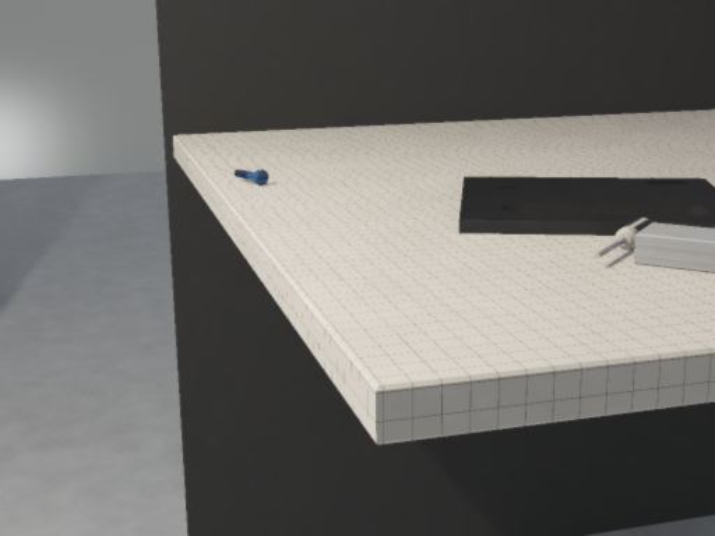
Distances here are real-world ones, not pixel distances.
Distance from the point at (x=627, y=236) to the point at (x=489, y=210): 127 millimetres
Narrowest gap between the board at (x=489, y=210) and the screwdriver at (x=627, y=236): 5 millimetres
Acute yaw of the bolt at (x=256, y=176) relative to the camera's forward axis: 43 degrees
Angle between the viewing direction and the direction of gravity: 75 degrees
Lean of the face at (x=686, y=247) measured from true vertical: 2 degrees
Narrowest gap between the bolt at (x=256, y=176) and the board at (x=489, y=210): 184 millimetres
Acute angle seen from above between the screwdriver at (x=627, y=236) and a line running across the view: 57 degrees
